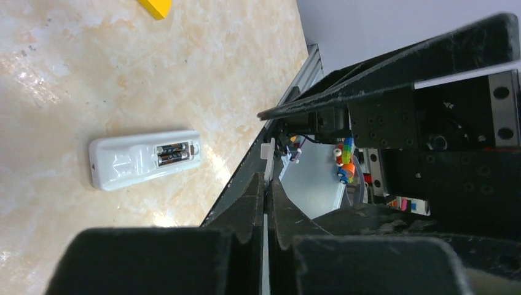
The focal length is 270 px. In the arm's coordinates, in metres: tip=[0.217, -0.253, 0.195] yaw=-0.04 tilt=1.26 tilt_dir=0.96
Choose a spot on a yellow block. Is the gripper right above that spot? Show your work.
Yellow block: at (158, 12)
Spot straight below the gripper: (103, 174)
Offset right in the image ≈ 0.049 m
Offset up in the image ≈ 0.173 m
Image right, in the arm's axes = (cos(yaw), sin(yaw)) = (cos(-0.04), sin(-0.04)) = (0.999, -0.040)
Image up, in the arm's axes = (-sin(yaw), cos(yaw)) = (0.040, 0.999)
Move = offset right × image right + offset up × image up = 0.049 × (0.999, -0.040) + 0.173 × (0.040, 0.999) = (0.056, 0.171) m
Goal = tip + move = (0.217, -0.253) + (0.056, 0.171) = (0.273, -0.082) m
Length of the move = √(0.056² + 0.171²) = 0.180 m
Lined up (within 0.02 m)? 0.180 ≥ 0.02, so no
